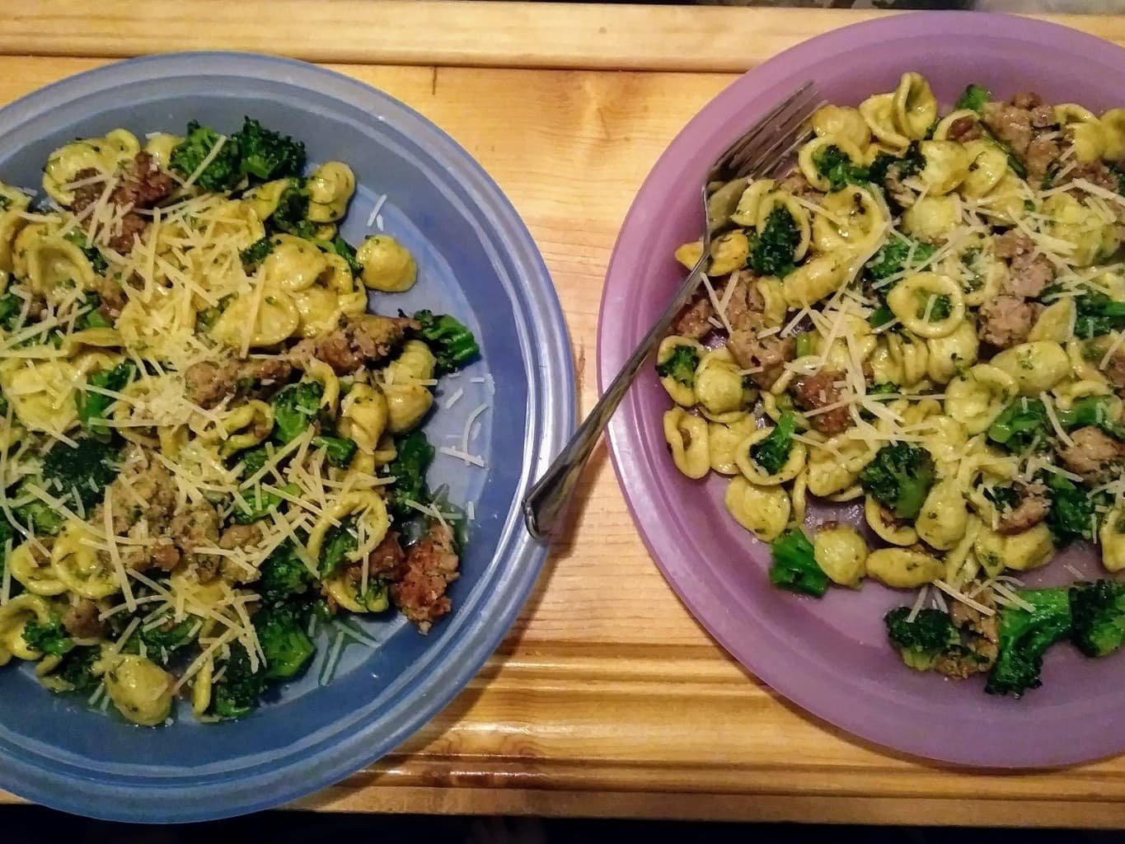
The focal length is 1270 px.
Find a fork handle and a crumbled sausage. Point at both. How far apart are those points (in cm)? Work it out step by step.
Fork handle: at (597, 421), depth ≈ 42.4 cm
Crumbled sausage: at (357, 342), depth ≈ 45.1 cm
Offset in the image plane ≈ 8.9 cm
Depth offset = 45.1 - 42.4 = 2.7 cm
Total distance = √(offset in the image plane² + depth offset²) = √(8.9² + 2.7²) = 9.3 cm
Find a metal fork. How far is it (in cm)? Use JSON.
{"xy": [729, 166], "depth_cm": 46.5}
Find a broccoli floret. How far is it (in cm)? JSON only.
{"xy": [1028, 640], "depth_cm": 45.1}
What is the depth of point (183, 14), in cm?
49.7
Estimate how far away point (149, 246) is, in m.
0.450
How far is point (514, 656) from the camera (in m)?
0.466
